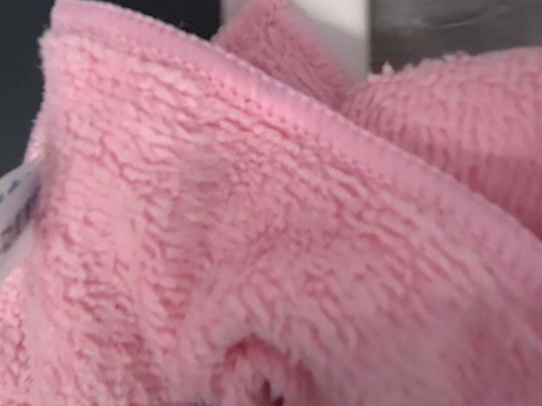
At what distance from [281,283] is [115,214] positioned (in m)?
0.032

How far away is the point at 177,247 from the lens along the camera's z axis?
0.091m

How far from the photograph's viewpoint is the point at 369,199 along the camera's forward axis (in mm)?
84

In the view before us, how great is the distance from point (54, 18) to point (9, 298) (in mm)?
49

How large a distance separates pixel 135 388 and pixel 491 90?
75 millimetres

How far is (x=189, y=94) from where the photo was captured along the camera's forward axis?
89mm

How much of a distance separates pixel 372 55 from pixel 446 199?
3.4cm

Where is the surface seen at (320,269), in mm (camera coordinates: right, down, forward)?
(7, 9, 84)

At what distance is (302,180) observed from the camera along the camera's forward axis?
8.6 cm

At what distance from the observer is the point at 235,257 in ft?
0.287

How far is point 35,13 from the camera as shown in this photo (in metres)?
0.106

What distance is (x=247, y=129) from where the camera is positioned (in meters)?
0.088

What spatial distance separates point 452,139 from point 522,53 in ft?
0.059

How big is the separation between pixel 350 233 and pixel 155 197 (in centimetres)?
3.3

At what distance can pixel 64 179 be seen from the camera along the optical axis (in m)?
0.096

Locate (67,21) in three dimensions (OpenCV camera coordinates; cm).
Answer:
(-3.7, -3.1, 9.3)

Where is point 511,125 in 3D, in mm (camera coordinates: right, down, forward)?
(39, -12, 87)

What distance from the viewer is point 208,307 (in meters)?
0.086
